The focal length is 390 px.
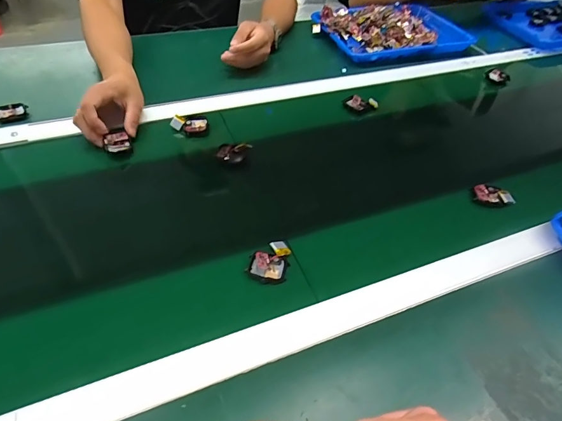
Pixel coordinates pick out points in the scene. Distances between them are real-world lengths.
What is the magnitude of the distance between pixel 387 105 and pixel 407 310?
0.94 metres

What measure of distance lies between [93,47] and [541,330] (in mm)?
792

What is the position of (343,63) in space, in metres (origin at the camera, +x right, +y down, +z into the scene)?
(0.132, -0.309, 0.812)

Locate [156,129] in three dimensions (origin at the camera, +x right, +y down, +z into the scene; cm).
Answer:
(-19.9, -13.0, 62.7)

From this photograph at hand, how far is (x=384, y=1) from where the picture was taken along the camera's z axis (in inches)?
39.75

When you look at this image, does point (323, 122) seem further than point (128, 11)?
No

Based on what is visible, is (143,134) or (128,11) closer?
(143,134)

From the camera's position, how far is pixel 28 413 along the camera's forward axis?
0.35 metres

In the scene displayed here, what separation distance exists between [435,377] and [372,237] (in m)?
0.29

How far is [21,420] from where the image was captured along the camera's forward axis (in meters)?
0.34

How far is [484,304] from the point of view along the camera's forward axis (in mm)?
425

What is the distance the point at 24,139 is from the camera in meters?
0.60

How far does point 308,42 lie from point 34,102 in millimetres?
551

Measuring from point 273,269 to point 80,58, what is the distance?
62.5cm

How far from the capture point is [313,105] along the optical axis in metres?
0.69

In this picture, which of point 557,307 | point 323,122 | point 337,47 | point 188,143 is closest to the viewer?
point 557,307

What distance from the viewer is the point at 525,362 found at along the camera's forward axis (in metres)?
0.39

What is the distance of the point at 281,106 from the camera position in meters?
0.68

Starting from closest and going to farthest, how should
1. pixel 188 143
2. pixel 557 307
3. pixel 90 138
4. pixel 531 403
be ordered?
pixel 531 403 → pixel 557 307 → pixel 90 138 → pixel 188 143

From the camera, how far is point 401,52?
0.82 m

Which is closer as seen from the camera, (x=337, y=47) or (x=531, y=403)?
(x=531, y=403)

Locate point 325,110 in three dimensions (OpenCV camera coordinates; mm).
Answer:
(80, -181, 700)

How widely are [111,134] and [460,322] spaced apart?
0.54 meters
